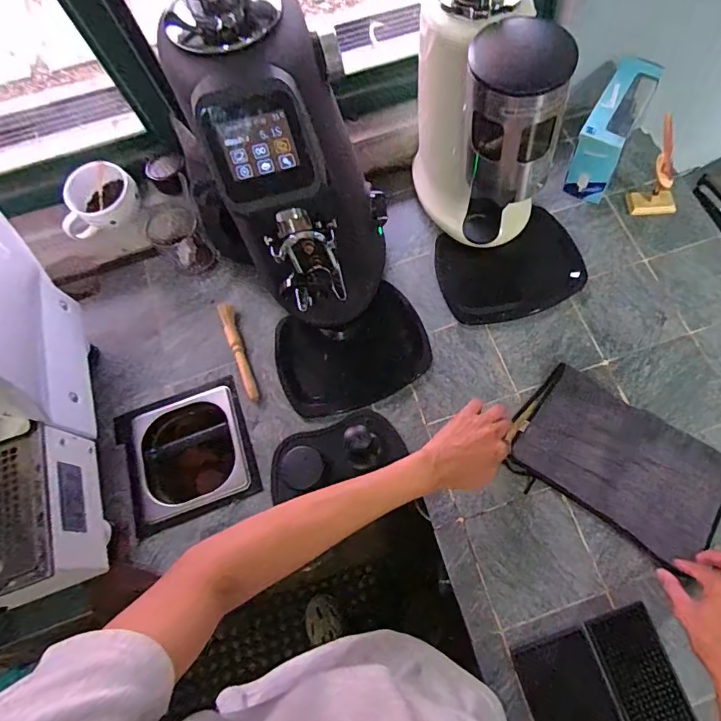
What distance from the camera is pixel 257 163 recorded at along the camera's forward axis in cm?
49.2

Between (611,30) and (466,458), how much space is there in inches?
31.17

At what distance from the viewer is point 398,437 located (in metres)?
0.695

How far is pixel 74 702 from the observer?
0.961ft

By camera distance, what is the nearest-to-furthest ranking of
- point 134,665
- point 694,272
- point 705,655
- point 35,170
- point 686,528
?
point 134,665, point 705,655, point 686,528, point 694,272, point 35,170

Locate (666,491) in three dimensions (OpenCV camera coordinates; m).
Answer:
(0.434, 0.187, 0.583)

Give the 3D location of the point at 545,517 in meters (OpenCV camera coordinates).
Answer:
(0.266, 0.225, 0.609)

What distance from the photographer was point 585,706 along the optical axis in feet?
1.710

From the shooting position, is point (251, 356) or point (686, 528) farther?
point (251, 356)

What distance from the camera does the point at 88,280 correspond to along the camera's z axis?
3.099ft

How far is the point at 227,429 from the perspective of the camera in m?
0.787

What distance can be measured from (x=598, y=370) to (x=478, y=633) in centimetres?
42.4

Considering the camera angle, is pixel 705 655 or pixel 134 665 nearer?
pixel 134 665

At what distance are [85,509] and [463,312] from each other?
0.612m

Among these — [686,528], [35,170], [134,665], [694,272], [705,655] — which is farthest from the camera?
[35,170]

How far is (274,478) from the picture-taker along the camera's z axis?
2.291 feet

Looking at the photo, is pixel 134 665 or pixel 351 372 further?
pixel 351 372

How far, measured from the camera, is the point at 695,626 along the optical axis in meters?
0.453

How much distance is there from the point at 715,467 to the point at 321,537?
21.74 inches

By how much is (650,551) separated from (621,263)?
476mm

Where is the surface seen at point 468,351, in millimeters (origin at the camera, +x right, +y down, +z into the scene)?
(183, -12, 739)

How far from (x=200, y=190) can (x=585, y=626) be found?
0.843 metres

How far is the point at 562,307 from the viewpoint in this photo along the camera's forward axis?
740mm
